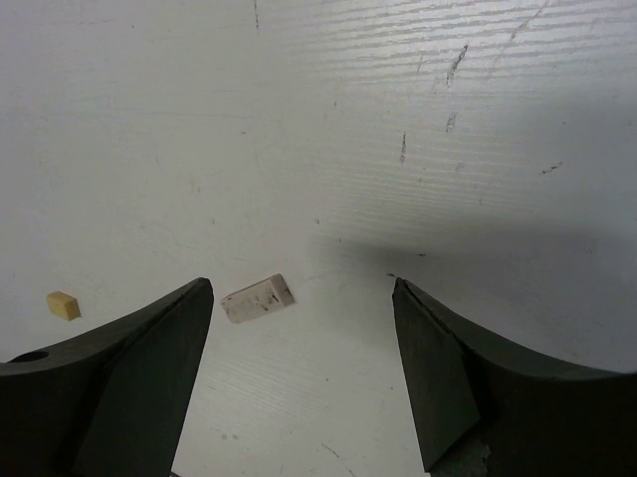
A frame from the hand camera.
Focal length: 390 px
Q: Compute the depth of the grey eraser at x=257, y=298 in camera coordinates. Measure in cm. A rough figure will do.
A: About 26 cm.
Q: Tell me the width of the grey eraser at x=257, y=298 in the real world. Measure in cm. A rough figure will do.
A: I'd say 2 cm.
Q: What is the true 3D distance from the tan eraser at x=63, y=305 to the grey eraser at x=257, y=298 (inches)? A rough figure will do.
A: Straight line: 10 in.
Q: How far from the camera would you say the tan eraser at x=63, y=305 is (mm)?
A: Roughly 393 mm from the viewpoint.
